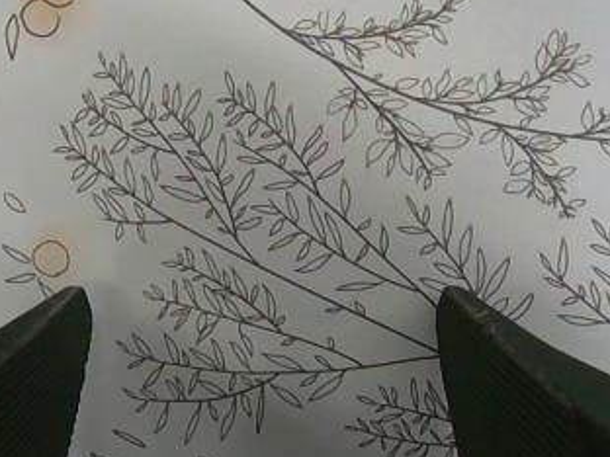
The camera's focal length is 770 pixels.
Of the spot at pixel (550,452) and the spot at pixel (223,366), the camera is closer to the spot at pixel (550,452).
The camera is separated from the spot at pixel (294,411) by 16.0 cm.
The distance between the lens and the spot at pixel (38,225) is 16.4 cm.
